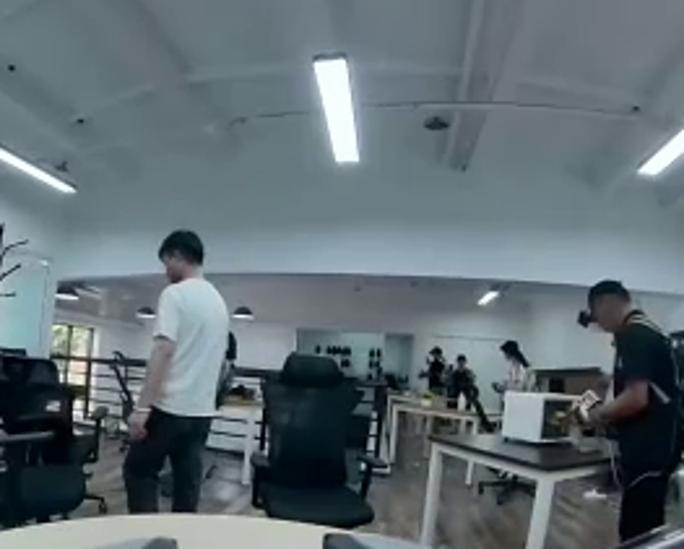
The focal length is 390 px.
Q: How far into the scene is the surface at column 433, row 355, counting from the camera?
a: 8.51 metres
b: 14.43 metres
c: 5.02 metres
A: c
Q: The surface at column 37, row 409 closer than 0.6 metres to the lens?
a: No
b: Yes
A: a
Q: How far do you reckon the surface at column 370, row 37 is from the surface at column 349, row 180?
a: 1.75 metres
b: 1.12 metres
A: a
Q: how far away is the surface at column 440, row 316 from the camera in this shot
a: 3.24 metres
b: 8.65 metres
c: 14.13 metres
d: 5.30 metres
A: d
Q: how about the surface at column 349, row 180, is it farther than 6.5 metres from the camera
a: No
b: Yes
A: a
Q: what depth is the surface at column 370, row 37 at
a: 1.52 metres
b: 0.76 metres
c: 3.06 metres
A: c
